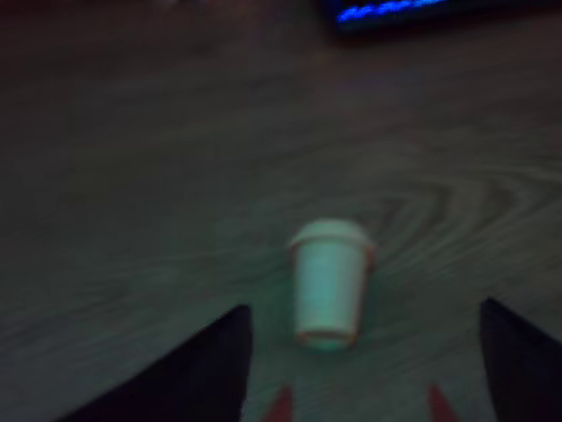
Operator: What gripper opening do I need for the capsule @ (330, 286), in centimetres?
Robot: 3 centimetres
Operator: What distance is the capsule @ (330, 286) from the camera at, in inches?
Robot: 9 inches
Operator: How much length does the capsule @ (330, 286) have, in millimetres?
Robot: 53 millimetres
